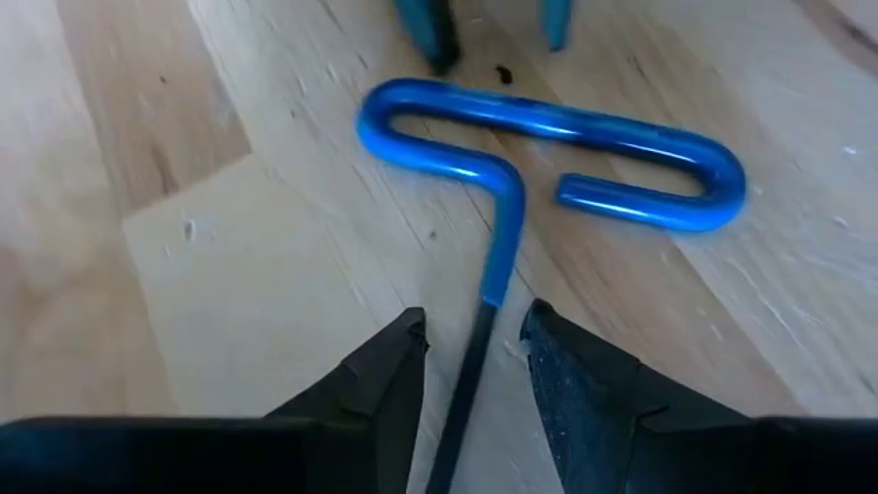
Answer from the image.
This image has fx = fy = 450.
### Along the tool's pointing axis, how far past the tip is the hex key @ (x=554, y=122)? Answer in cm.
2.8cm

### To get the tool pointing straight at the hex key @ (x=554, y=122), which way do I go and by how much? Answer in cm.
2.0cm right, 4.7cm up

